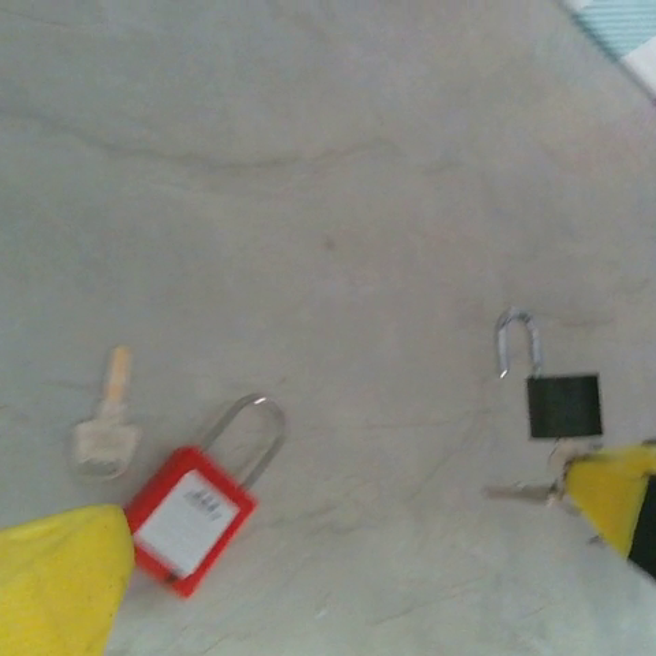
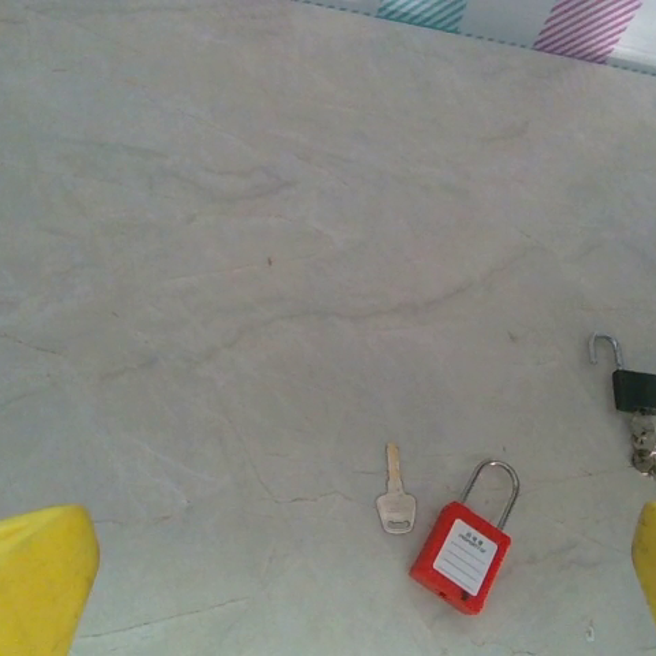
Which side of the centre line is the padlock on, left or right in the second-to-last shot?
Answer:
left
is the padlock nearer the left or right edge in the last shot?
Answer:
right
